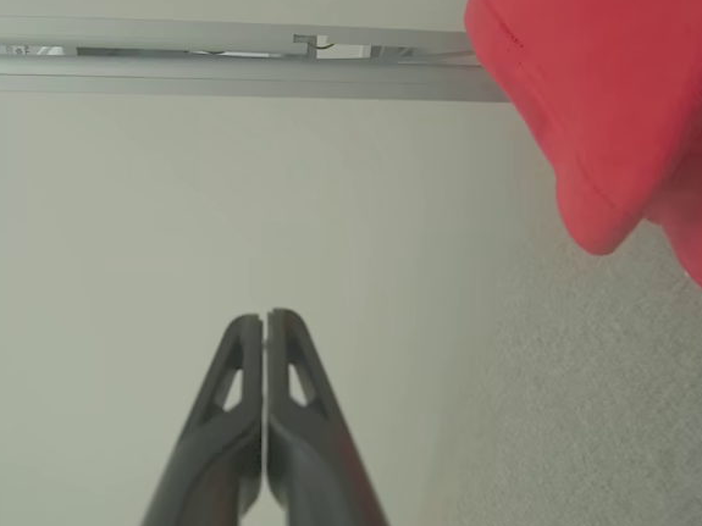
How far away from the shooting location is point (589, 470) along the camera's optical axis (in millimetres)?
302

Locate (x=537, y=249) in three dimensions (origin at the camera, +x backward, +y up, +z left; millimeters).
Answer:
(-375, 8, -109)

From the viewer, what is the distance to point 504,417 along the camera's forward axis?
0.428 metres

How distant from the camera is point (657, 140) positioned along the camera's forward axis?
16.7 cm

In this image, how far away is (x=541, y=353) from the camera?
36.4 centimetres

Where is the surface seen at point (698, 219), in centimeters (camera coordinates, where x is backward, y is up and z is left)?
(-19.3, 1.3, -10.2)

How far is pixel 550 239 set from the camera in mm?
356

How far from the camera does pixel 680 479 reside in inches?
9.23

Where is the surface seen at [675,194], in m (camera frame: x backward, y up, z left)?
(-0.197, 0.021, -0.098)

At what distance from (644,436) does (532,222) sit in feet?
0.495

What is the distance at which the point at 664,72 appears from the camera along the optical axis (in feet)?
0.537

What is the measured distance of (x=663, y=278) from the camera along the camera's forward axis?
247 millimetres

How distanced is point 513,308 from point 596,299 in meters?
0.116

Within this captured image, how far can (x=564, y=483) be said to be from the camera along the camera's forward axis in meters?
0.330
